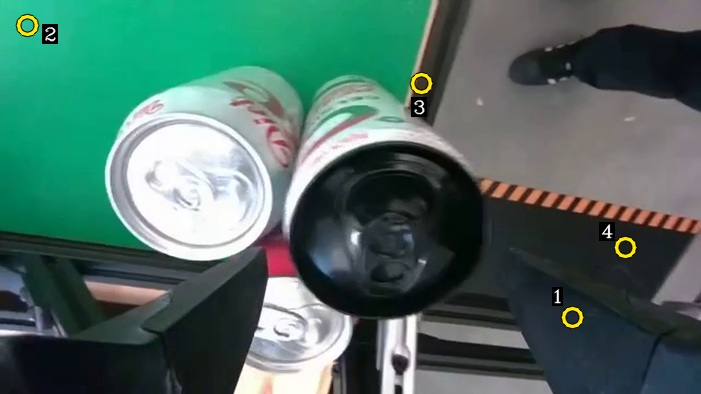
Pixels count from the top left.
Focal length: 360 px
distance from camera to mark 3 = 22.3 centimeters
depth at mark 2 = 19.3 centimeters
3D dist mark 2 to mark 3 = 22.4 centimeters
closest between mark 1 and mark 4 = mark 1
